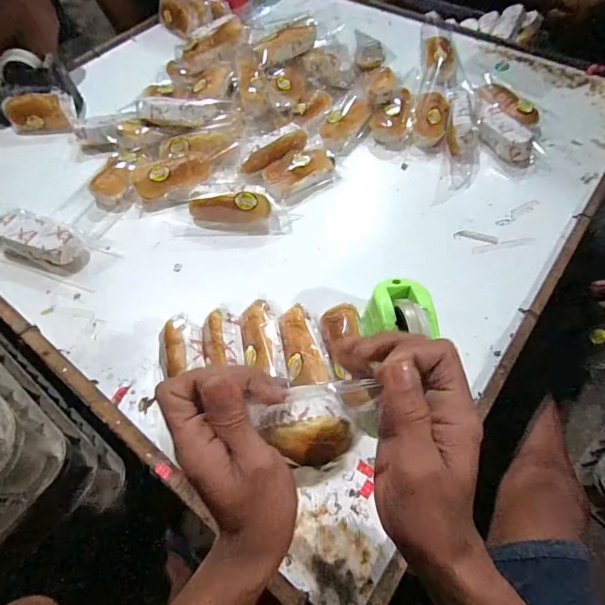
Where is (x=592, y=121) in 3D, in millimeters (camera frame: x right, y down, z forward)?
(611, -382, 836)

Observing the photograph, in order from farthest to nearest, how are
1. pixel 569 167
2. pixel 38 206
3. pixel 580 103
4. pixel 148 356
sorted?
pixel 580 103
pixel 569 167
pixel 38 206
pixel 148 356

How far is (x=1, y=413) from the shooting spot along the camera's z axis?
34.5cm

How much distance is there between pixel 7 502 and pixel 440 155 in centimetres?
84.3

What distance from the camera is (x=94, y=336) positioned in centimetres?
54.8

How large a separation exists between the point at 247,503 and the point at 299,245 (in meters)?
0.48

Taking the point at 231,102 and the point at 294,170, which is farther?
the point at 231,102

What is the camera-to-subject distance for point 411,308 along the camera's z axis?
17.35 inches

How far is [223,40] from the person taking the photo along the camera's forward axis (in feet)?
2.68

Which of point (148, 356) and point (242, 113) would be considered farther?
point (242, 113)

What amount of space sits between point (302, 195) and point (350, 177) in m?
0.11

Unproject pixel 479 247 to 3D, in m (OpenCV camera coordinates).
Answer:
(0.294, -0.091, 0.648)

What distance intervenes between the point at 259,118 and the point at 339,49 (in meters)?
0.28

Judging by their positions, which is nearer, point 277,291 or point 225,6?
point 277,291

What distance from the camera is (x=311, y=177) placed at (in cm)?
71.0

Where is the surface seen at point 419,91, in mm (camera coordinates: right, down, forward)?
(248, -450, 829)

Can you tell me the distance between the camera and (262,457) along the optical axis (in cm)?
21.0

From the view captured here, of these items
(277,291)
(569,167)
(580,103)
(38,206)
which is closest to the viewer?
(277,291)

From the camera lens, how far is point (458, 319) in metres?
0.58

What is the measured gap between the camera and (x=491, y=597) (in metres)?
0.21

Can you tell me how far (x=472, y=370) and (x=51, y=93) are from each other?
0.97 meters

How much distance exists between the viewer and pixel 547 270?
61.0cm

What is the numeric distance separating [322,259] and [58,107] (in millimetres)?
681
